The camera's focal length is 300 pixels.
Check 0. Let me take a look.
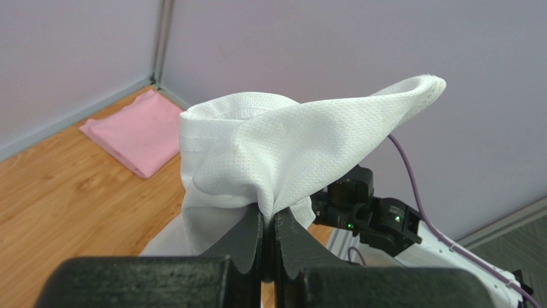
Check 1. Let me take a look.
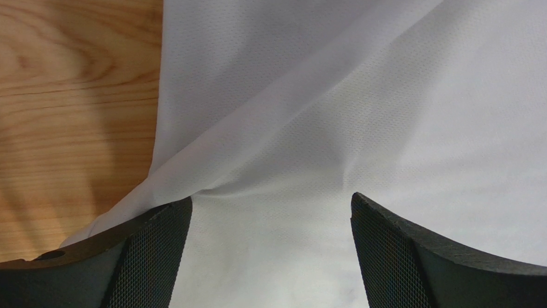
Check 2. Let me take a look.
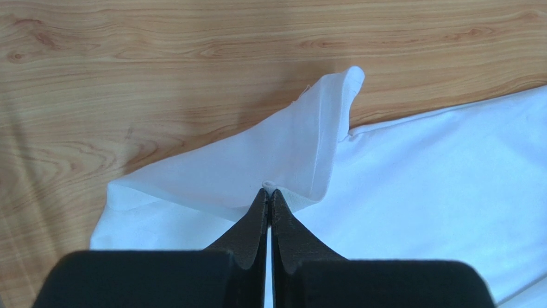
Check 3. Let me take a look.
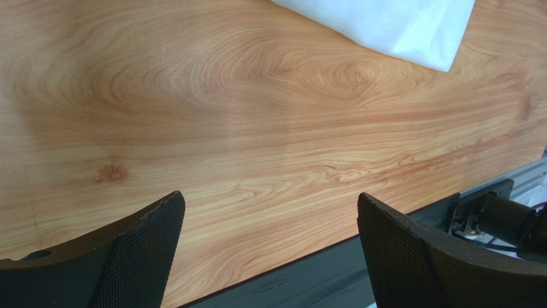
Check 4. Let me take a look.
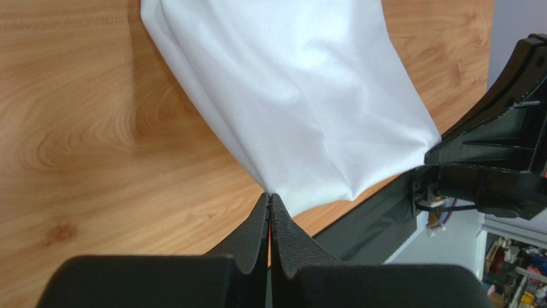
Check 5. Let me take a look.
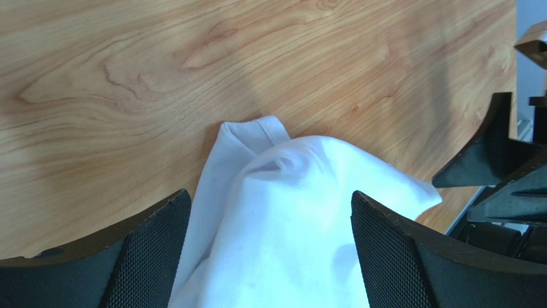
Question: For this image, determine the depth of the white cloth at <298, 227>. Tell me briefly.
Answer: Approximately 8.9 inches.

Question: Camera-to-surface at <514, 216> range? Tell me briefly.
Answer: Depth: 9.5 inches.

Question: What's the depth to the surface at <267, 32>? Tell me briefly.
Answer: Approximately 8.6 inches.

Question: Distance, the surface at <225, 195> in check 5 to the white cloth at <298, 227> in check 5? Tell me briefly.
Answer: Roughly 2.4 inches in a straight line.

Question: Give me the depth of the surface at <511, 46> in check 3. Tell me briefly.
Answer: 15.2 inches.

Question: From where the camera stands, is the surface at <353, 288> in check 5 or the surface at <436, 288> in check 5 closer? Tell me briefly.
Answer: The surface at <436, 288> in check 5.

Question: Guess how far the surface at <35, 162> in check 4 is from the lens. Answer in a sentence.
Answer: I'd say 6.5 inches.

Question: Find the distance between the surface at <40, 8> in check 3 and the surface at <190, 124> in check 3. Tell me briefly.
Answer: 3.5 inches or so.

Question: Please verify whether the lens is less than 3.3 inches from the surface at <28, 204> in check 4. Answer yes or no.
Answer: no

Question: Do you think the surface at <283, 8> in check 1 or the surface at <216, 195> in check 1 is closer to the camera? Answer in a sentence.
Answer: The surface at <283, 8> in check 1 is closer.

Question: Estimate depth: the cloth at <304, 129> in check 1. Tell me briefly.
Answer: 5.3 inches or so.

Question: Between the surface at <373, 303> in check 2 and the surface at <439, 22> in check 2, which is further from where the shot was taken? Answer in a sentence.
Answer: It's the surface at <439, 22> in check 2.

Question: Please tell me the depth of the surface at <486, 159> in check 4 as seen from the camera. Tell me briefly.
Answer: Looks like 10.4 inches.

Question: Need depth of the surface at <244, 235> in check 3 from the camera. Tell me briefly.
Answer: Approximately 9.4 inches.

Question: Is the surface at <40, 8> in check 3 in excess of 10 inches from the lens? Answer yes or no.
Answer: no

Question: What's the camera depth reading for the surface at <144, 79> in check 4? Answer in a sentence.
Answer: It's roughly 7.7 inches from the lens.

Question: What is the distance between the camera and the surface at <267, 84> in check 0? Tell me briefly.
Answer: Estimated at 32.0 inches.

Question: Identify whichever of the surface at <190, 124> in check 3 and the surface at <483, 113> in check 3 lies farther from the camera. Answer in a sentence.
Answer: I'd go with the surface at <483, 113> in check 3.

